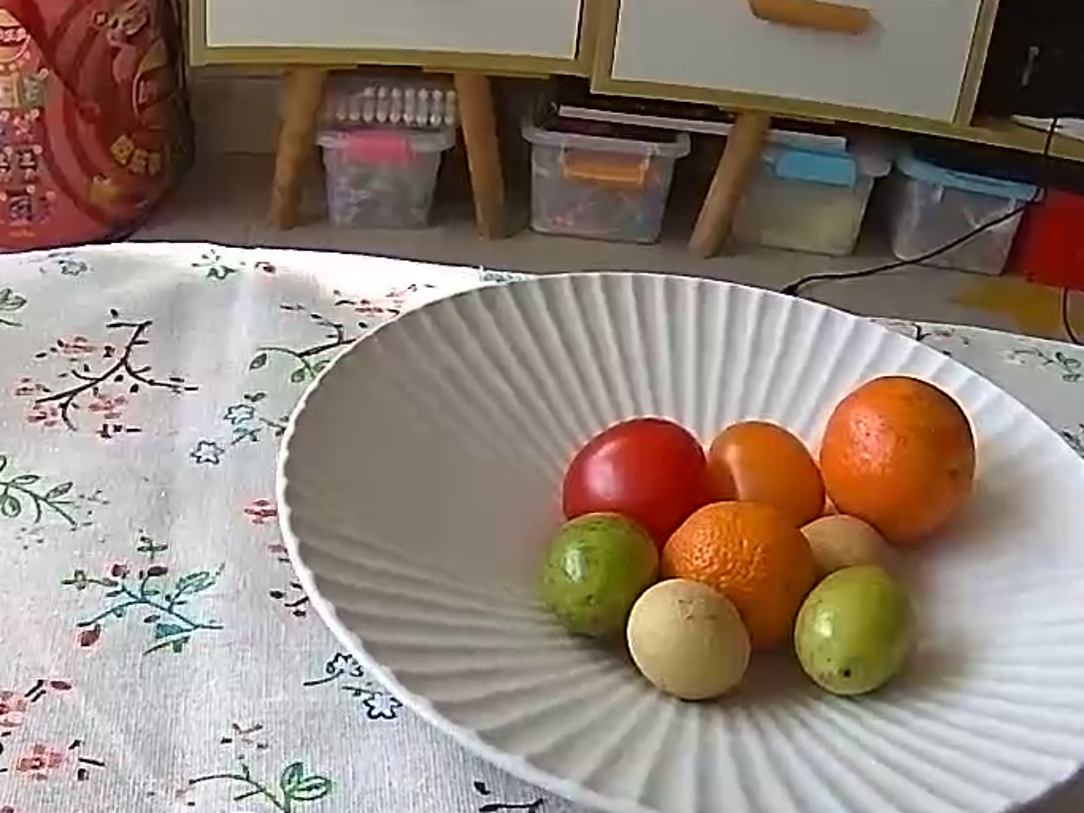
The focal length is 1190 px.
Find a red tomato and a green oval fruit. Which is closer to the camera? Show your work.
Red tomato: pixel (646, 469), depth ≈ 28.4 cm
Green oval fruit: pixel (857, 620), depth ≈ 25.0 cm
Comparison: 25.0 < 28.4
Answer: green oval fruit
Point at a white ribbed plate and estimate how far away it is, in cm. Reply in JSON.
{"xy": [426, 454], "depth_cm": 29.0}
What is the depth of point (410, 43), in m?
1.028
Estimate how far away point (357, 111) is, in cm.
110.7
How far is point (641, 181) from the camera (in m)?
1.174
